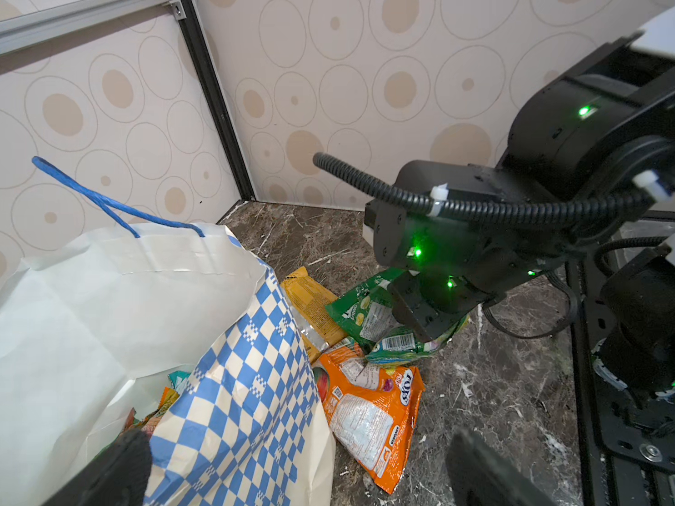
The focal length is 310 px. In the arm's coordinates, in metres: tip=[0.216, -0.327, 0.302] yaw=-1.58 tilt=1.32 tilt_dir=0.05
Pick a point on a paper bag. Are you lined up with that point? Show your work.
Paper bag: at (9, 353)
Spot straight below the gripper: below the image
Offset right in the image ≈ -0.298 m
Offset up in the image ≈ 0.129 m
Image right, in the arm's axes = (cos(yaw), sin(yaw)) = (cos(-1.58), sin(-1.58)) = (-0.009, -1.000)
Image up, in the arm's axes = (-sin(yaw), cos(yaw)) = (1.000, -0.009)
Move = offset right · image right + offset up · image up = -0.298 · (-0.009, -1.000) + 0.129 · (1.000, -0.009) = (0.132, 0.297) m
New position = tip + move = (0.216, -0.327) + (0.132, 0.297) = (0.348, -0.030) m
Distance to move = √(0.132² + 0.297²) = 0.325 m
Lined up (within 0.02 m)? 0.325 ≥ 0.02, so no
